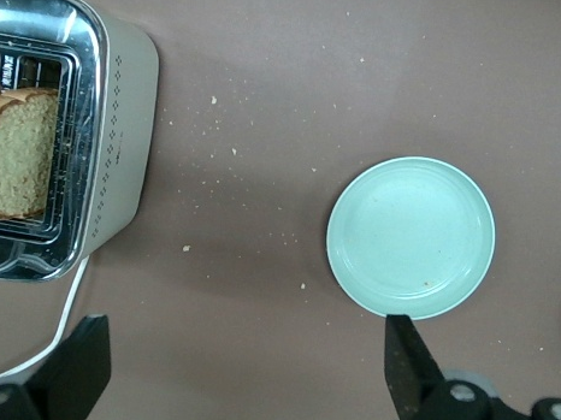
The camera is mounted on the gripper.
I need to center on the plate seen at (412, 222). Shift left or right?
Confirmed: right.
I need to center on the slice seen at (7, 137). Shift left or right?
Confirmed: left.
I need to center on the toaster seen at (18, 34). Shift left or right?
Confirmed: left.
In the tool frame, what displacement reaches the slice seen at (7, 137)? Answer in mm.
It's 198 millimeters left, 53 millimeters up and 196 millimeters forward in the gripper's frame.
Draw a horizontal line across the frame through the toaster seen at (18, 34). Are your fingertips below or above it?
In the frame, the fingertips are below the toaster seen at (18, 34).
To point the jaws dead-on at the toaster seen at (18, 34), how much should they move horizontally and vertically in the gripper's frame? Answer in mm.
Go 199 millimeters left and 135 millimeters up.
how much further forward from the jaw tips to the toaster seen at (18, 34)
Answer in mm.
Roughly 220 millimeters ahead of the tips.
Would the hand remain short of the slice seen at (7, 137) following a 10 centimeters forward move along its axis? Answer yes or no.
Yes
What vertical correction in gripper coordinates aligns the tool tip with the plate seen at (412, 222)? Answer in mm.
Shift 61 millimeters down.
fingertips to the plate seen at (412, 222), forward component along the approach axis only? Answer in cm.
39.5 centimeters.
